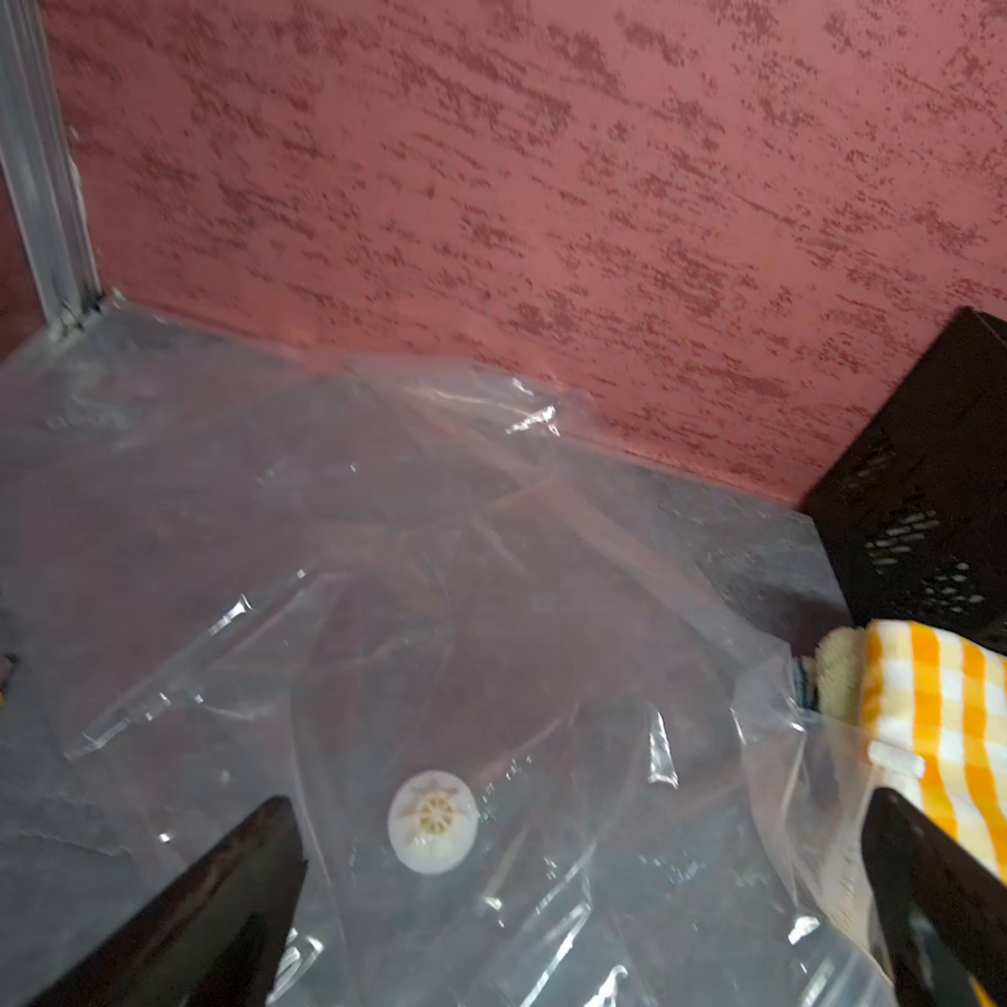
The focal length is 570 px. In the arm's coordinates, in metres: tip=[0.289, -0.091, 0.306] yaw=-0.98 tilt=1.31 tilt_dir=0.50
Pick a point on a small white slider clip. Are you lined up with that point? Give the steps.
Small white slider clip: pixel (895, 756)
Spot straight below the gripper: below the picture
Gap right in the picture ≈ 0.294 m
Gap up in the picture ≈ 0.134 m
Picture right, in the arm's axes = (cos(yaw), sin(yaw)) = (cos(-0.98), sin(-0.98)) = (0.557, -0.830)
Picture up, in the arm's axes = (-sin(yaw), cos(yaw)) = (0.830, 0.557)
Move = gap right · picture right + gap up · picture up = 0.294 · (0.557, -0.830) + 0.134 · (0.830, 0.557) = (0.275, -0.169) m
Target = tip + move = (0.289, -0.091) + (0.275, -0.169) = (0.564, -0.260) m
Distance to move = √(0.275² + (-0.169)²) = 0.323 m
Lined up (within 0.02 m)? 0.323 ≥ 0.02, so no
